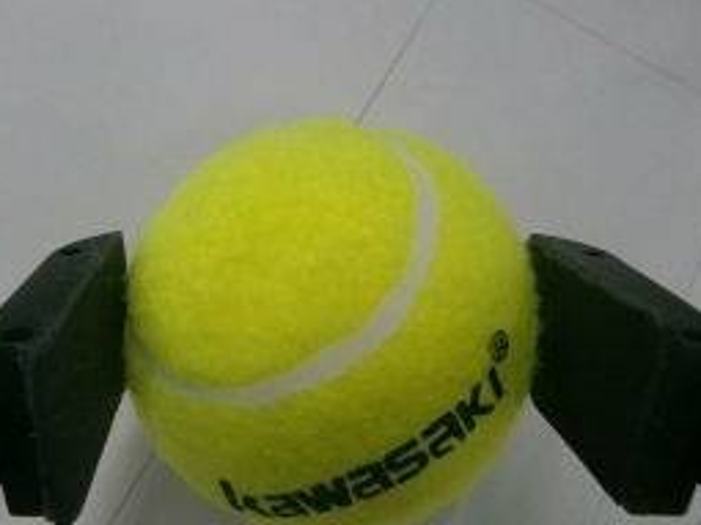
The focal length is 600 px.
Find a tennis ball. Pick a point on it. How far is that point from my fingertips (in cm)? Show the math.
Where the fingertips would meet: pixel (312, 301), depth ~ 10.8 cm
Tennis ball: pixel (331, 333), depth ~ 6.3 cm
Ahead = object depth - fingertip depth = 6.3 - 10.8 = -4.5 cm
Right of the fingertips ~ 0.0 cm
Down from the fingertips ~ 0.5 cm
Distance = sqrt(ahead**2 + right**2 + down**2) = sqrt((-4.5)**2 + 0.0**2 + 0.5**2) = 4.5 cm
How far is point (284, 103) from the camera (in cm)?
14.8
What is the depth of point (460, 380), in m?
0.07
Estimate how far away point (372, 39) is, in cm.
15.5
